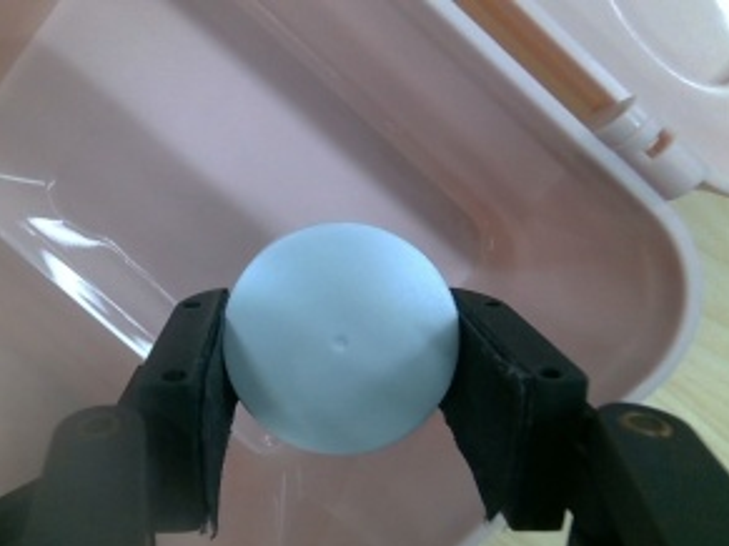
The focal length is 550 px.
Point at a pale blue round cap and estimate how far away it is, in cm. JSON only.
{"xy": [341, 314], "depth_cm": 9.0}
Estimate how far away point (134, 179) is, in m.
0.236
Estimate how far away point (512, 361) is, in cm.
7.7
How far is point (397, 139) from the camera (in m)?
0.225
